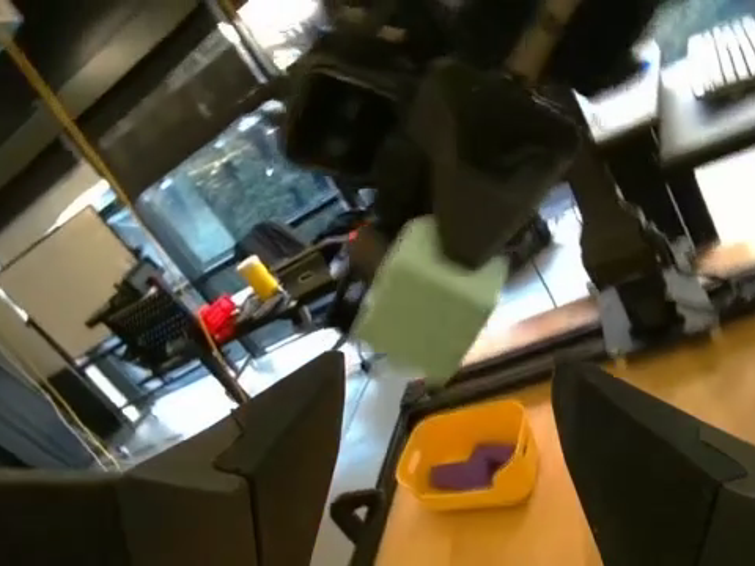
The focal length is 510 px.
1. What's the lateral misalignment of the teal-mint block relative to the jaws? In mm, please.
Left: 3 mm.
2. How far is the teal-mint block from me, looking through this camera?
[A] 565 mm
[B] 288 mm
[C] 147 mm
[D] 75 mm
C
